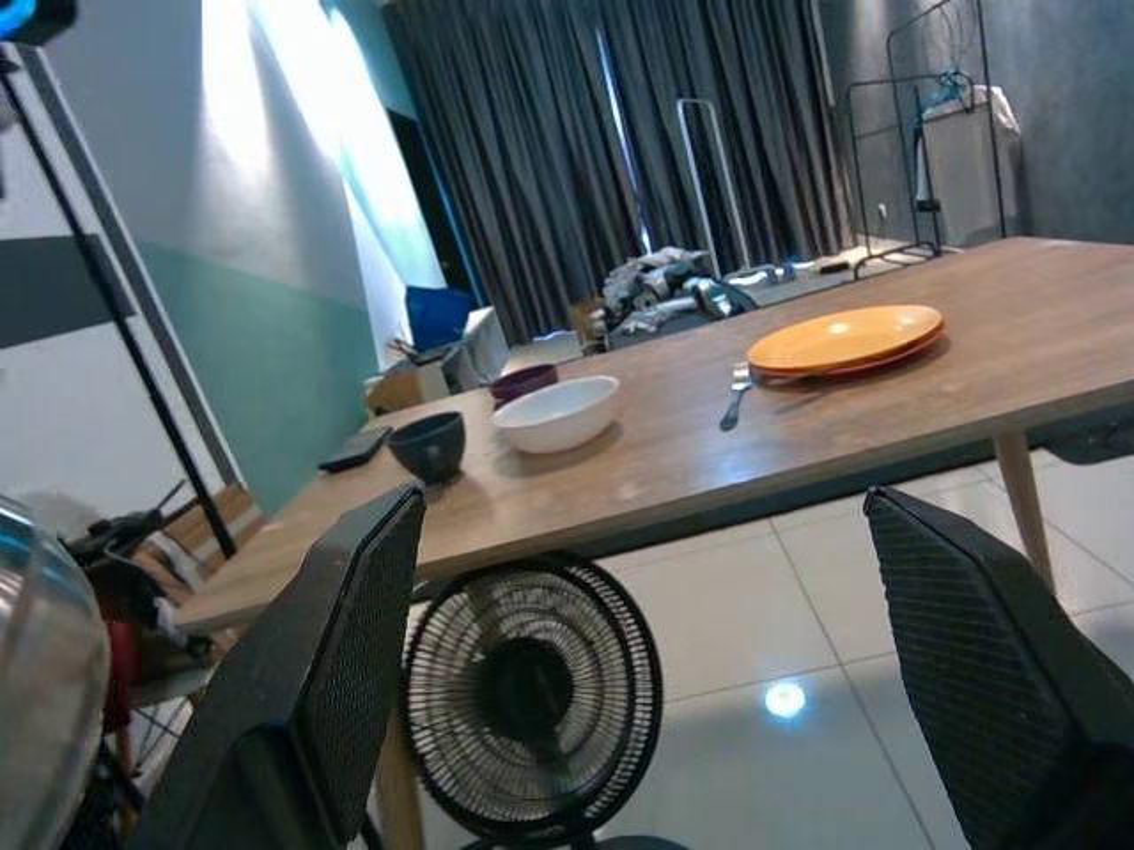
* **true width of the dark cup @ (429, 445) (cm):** 7.2
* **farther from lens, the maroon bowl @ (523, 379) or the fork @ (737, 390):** maroon bowl
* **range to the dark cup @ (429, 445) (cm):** 73.9
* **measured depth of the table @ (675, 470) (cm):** 61.0
